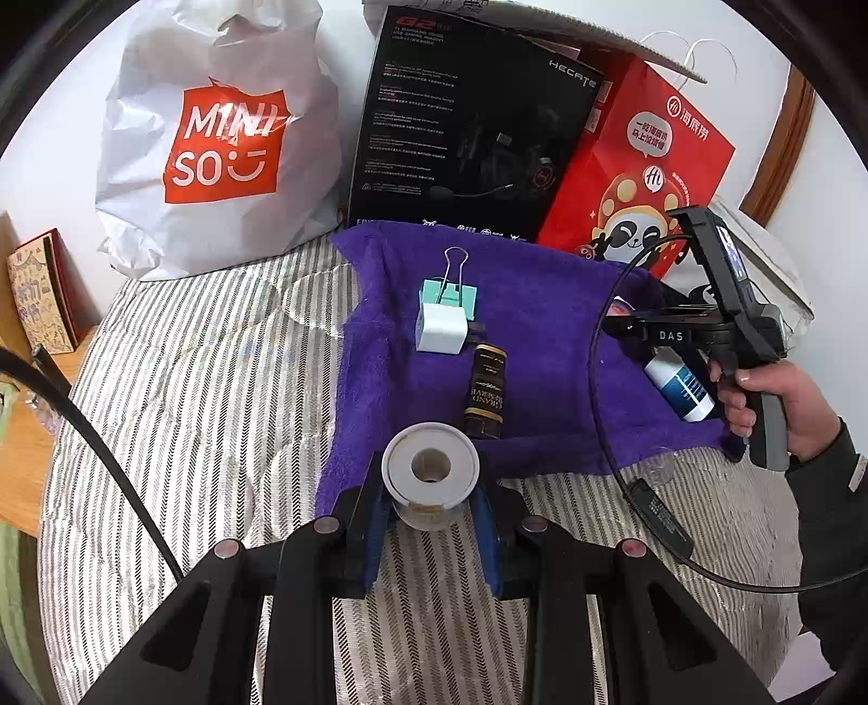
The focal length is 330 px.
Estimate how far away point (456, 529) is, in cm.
16.1
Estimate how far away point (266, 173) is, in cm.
17.4
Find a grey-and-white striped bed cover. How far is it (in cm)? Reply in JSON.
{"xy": [206, 383], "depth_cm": 17.7}
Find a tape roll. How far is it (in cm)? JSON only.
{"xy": [429, 463], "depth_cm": 10.3}
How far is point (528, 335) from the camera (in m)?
0.26
